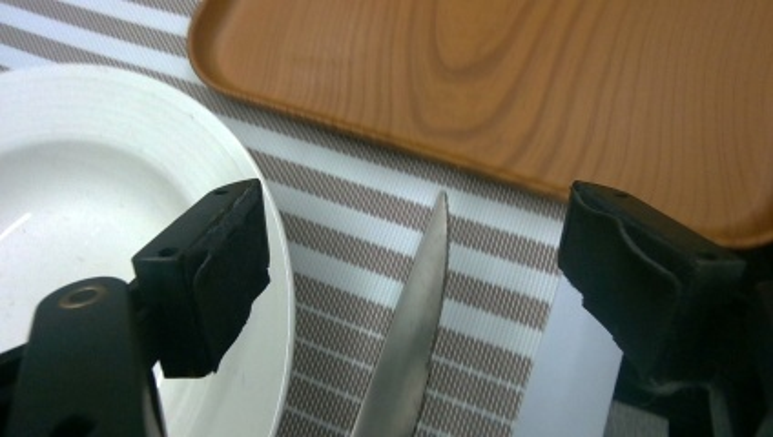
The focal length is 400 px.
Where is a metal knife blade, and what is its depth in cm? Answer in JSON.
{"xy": [411, 310], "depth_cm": 15.9}
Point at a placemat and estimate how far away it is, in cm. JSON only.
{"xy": [493, 301], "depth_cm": 15.9}
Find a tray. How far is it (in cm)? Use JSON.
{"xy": [511, 75], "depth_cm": 17.8}
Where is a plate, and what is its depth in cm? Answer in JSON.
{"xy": [81, 182], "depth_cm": 17.3}
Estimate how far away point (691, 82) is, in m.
0.169
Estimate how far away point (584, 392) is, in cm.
14.8
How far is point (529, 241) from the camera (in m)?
0.162
